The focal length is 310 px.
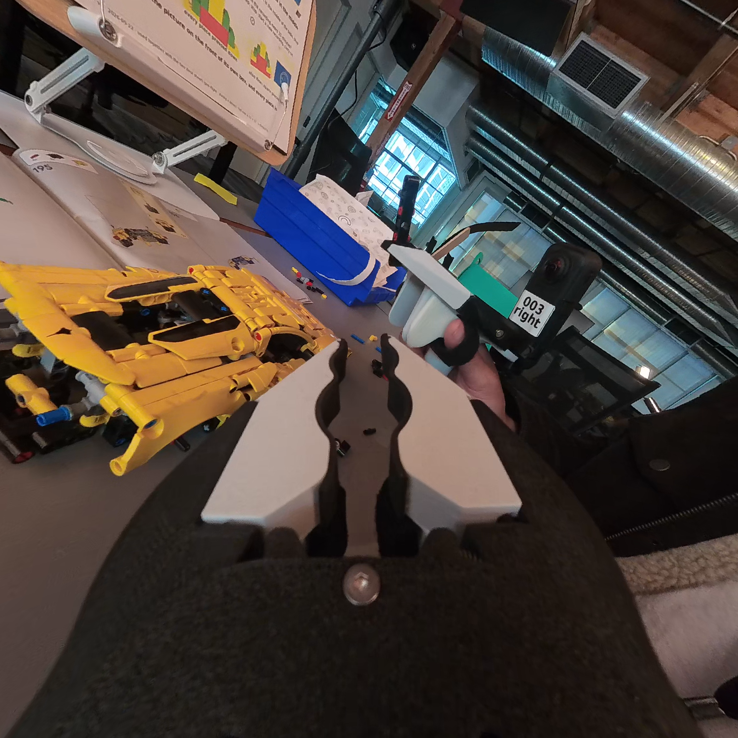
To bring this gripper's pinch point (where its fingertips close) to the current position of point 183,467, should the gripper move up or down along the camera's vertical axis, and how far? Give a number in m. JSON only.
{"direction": "down", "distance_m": 0.038}

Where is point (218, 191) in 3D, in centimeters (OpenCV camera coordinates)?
(-29.3, -34.5, 60.4)

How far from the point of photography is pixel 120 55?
0.27 meters

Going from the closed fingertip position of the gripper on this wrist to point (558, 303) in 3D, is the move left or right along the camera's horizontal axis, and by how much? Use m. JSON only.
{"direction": "right", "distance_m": 0.159}

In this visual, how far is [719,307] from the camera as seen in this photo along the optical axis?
170.70 inches

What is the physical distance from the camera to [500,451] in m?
0.08

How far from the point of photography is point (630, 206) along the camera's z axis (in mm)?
4476

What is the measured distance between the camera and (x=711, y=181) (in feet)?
8.34

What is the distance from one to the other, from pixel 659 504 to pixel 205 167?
13.022 ft

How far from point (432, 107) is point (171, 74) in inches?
241.54

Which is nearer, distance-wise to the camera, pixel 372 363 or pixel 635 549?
pixel 635 549

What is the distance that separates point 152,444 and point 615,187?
6117 millimetres

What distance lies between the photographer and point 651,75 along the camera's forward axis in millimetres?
2951

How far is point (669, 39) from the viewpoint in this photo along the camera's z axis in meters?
2.67

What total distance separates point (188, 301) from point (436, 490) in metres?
0.18

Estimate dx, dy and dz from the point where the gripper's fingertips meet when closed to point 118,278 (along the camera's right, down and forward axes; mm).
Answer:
(-145, -38, 26)

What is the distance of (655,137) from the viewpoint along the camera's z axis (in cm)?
261.2

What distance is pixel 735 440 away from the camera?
261mm

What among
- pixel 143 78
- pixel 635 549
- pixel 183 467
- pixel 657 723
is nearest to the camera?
pixel 657 723

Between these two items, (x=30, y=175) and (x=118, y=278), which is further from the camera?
(x=30, y=175)

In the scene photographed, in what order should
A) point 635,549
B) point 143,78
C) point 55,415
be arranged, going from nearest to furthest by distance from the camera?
point 55,415, point 635,549, point 143,78

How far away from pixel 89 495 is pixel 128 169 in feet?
1.44

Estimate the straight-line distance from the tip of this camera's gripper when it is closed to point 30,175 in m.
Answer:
0.34

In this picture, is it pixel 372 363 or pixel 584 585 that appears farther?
pixel 372 363

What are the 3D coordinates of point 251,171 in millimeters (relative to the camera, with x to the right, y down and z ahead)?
(-1620, -2719, 4257)

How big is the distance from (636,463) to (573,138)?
222.54 inches

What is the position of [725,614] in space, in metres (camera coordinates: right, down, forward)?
(0.231, 0.159, 0.200)
